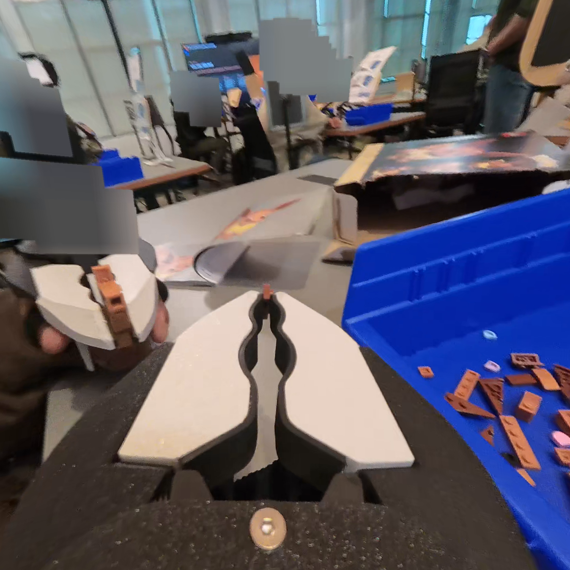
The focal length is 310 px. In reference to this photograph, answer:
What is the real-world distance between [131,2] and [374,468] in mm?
7408

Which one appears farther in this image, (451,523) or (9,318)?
(9,318)

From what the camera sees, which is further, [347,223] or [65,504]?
[347,223]

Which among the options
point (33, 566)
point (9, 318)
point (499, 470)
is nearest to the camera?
point (33, 566)

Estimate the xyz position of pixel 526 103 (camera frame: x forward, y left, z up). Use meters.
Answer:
(2.596, -1.830, 1.365)

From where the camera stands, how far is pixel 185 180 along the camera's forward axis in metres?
1.943

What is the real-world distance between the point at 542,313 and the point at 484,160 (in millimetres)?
238

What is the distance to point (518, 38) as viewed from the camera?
2.244m

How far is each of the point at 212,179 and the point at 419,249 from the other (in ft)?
15.271

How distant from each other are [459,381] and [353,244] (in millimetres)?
248

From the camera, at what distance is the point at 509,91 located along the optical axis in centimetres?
245.4

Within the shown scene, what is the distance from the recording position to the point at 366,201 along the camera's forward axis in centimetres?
57.4

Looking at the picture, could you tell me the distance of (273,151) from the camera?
92.77 inches

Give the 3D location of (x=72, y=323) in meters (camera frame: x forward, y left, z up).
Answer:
(0.152, 0.111, -0.020)

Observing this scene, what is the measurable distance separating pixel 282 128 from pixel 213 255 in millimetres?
1939

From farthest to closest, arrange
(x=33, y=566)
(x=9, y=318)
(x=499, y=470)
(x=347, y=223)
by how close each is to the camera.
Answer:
(x=347, y=223)
(x=9, y=318)
(x=499, y=470)
(x=33, y=566)

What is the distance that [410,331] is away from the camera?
0.234 m

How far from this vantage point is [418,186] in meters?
0.517

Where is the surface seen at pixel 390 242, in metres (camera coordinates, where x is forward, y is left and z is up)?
(0.200, -0.066, 0.026)

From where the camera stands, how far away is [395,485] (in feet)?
0.190

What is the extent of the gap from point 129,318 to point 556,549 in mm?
195

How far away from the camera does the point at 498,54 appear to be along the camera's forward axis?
2365mm
